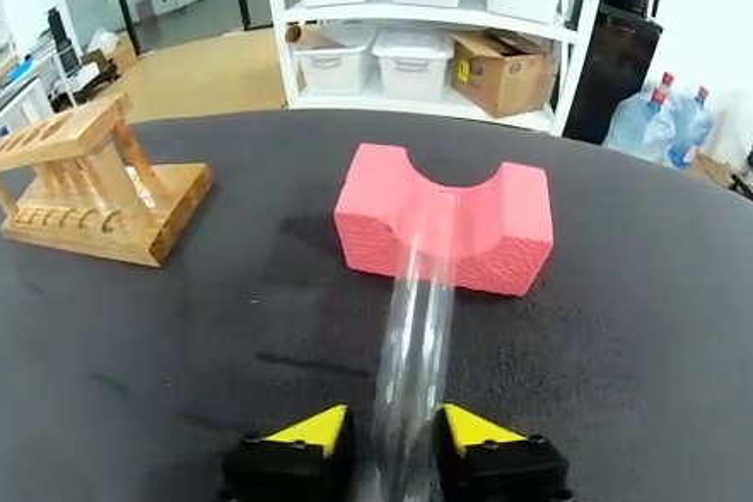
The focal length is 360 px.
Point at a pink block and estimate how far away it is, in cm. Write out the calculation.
Pixel: (496, 222)
Opposite edges: (338, 201), (552, 236)
Apparent size = sqrt((552 - 338)**2 + (236 - 201)**2) = 217 px
Actual size ~ 8.1 cm
Distance from the camera = focal length * actual size / apparent size = 360 * 8.1 / 217 = 13.4 cm
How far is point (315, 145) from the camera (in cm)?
21.3
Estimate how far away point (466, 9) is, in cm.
98.7
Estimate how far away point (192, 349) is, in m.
0.14
